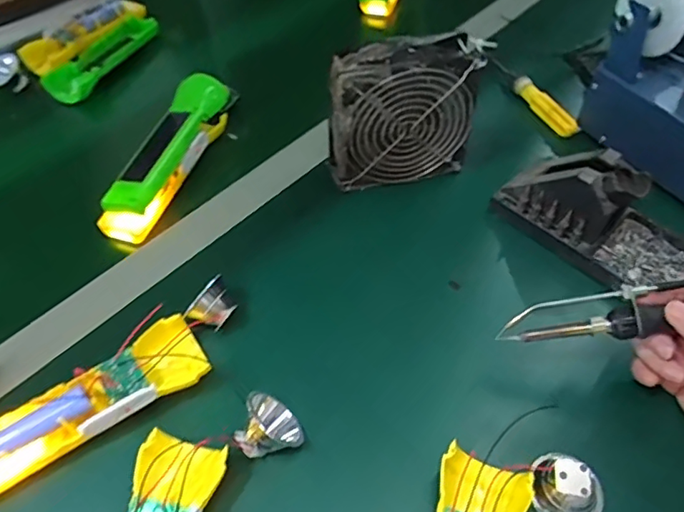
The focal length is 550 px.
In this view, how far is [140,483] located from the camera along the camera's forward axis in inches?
12.74

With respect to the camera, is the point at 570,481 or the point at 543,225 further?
the point at 543,225

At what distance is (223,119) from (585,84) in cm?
35.5

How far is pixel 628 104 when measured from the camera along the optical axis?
491 millimetres

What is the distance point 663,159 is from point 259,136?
2.881ft

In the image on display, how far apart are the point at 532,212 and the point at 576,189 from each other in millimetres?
47

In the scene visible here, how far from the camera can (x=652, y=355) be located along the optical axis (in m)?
0.352

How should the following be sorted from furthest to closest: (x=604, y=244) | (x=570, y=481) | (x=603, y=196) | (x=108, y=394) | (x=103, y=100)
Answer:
(x=103, y=100), (x=604, y=244), (x=603, y=196), (x=108, y=394), (x=570, y=481)

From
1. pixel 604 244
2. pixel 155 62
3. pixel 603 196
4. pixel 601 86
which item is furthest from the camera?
pixel 155 62

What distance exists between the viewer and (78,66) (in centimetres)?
62.8

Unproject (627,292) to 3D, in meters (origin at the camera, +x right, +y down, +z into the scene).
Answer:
(0.178, 0.023, 0.345)

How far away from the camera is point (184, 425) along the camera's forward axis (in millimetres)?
379

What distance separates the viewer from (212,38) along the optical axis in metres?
1.092

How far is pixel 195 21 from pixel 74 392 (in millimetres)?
912

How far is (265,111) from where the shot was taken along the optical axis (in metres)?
1.172

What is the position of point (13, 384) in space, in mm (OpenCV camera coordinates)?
(-228, 89, 386)

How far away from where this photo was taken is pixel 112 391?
358 mm

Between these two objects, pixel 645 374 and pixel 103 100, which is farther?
pixel 103 100

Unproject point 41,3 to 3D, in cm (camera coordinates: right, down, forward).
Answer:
(-39.0, -32.8, 72.1)

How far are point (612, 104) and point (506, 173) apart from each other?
0.111 metres

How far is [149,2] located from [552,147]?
0.874 metres

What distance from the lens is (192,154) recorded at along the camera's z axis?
1.684 ft

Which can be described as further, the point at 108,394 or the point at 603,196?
the point at 603,196
